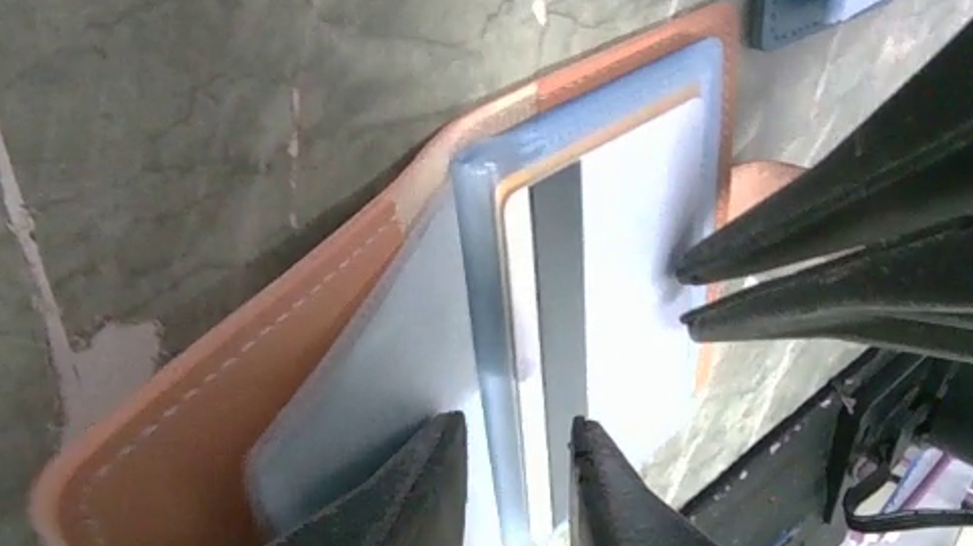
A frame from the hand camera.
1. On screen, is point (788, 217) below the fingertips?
No.
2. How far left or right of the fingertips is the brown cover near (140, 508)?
5.0cm left to line up with the brown cover.
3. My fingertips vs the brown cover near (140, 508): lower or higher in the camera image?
In the camera image, the fingertips appear higher than the brown cover near (140, 508).
